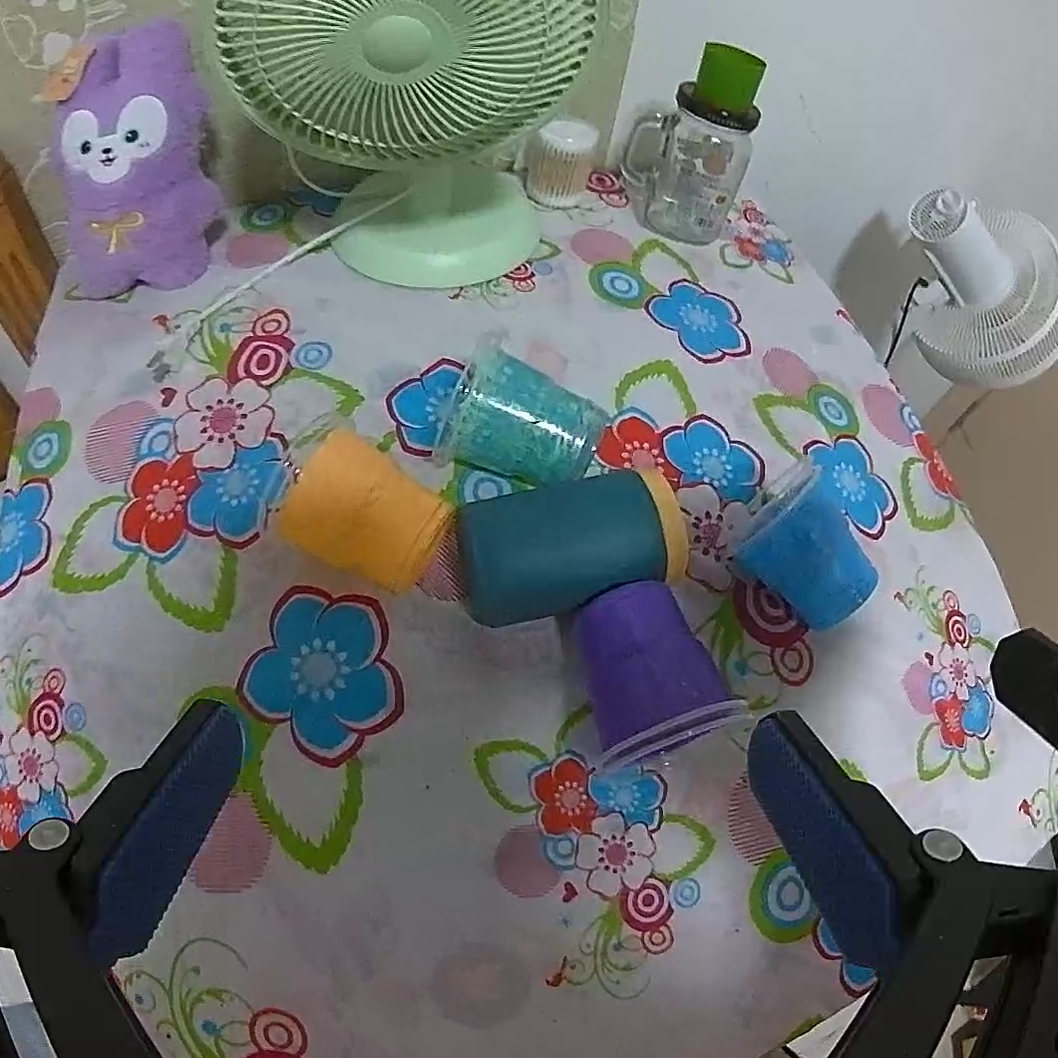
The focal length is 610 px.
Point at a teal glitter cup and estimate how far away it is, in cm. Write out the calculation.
Pixel: (525, 423)
Edge pixels: (495, 474), (552, 378)
Size in pixels = sqrt((552 - 495)^2 + (474 - 378)^2) = 112 px
Real size: about 6.1 cm
Depth = focal length * real size / size in pixels = 610 * 6.1 / 112 = 33.2 cm
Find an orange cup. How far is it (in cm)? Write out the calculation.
Pixel: (359, 523)
Edge pixels: (334, 568), (399, 465)
Size in pixels = sqrt((399 - 334)^2 + (568 - 465)^2) = 122 px
Real size: about 6.0 cm
Depth = focal length * real size / size in pixels = 610 * 6.0 / 122 = 30.0 cm
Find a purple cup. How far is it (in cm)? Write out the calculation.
Pixel: (649, 667)
Edge pixels: (587, 693), (702, 644)
Size in pixels = sqrt((702 - 587)^2 + (693 - 644)^2) = 125 px
Real size: about 5.7 cm
Depth = focal length * real size / size in pixels = 610 * 5.7 / 125 = 27.8 cm
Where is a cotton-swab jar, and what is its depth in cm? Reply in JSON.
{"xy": [564, 164], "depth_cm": 46.1}
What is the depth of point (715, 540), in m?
0.357
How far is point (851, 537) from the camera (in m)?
0.303
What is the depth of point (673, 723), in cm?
23.3
